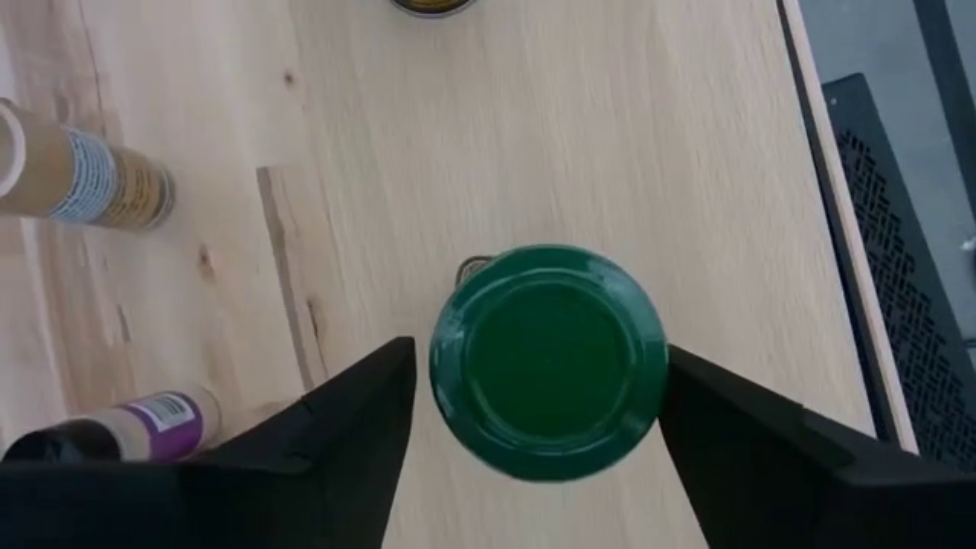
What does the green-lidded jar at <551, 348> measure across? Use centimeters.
Close to 4.4cm.

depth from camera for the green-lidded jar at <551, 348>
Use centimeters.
Its depth is about 9.1cm.

